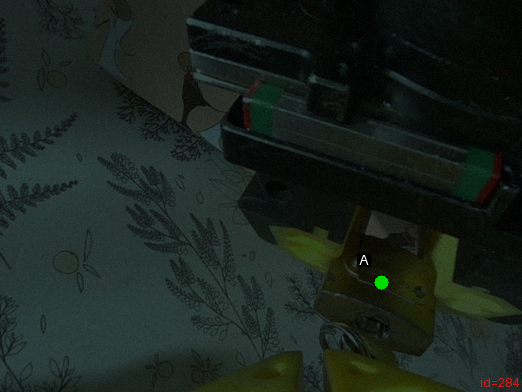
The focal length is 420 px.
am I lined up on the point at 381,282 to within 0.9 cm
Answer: no
